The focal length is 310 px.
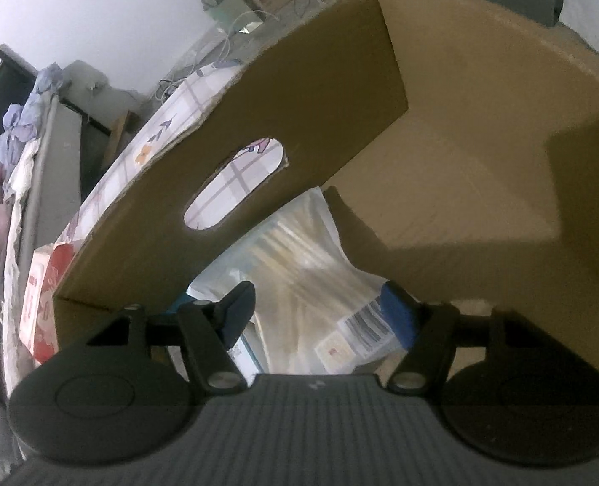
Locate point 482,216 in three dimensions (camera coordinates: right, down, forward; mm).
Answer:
(114, -15, 172)

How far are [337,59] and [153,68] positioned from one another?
1.596 meters

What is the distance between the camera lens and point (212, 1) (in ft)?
3.473

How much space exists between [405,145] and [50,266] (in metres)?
0.476

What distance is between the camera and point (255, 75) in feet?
0.483

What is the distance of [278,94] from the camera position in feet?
0.527

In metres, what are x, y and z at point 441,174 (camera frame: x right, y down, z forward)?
(0.095, -0.045, 0.192)

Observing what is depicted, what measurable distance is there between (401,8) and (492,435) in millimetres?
188

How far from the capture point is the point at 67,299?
175 millimetres

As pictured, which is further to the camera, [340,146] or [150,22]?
[150,22]

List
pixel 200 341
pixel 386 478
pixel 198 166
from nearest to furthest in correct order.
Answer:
pixel 386 478 → pixel 200 341 → pixel 198 166

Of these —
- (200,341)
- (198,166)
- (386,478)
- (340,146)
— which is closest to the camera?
(386,478)

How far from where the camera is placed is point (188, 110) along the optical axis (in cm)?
28.8

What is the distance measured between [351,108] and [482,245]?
0.122 metres

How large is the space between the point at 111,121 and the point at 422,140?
1723 millimetres

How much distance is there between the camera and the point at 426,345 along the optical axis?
0.229 feet

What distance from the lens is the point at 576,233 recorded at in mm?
128

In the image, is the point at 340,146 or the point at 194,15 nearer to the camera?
the point at 340,146

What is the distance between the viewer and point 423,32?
0.438ft

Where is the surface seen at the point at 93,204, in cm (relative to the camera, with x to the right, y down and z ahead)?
(-25.9, -4.2, 33.1)

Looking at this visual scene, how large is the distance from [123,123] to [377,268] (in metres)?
1.296

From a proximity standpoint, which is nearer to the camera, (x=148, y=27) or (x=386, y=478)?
(x=386, y=478)

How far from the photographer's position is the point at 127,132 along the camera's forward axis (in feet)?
3.661
